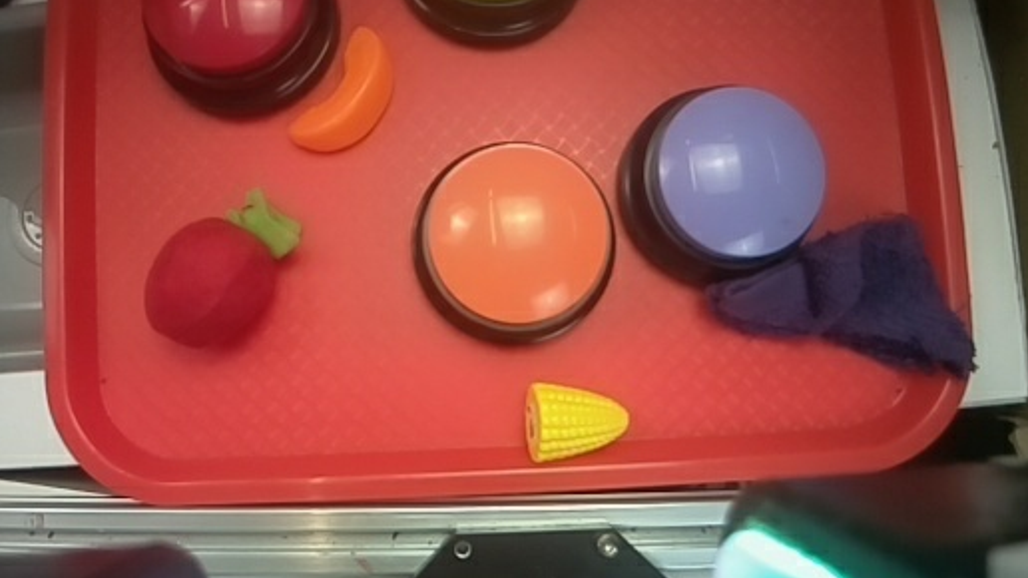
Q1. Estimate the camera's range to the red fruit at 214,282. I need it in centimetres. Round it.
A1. 25 centimetres

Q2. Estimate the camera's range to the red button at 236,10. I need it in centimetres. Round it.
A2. 26 centimetres

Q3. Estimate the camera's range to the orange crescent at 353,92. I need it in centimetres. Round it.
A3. 28 centimetres

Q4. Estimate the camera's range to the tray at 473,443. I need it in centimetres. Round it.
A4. 29 centimetres

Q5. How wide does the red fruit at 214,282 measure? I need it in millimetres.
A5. 45 millimetres

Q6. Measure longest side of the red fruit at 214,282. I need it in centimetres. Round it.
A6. 7 centimetres

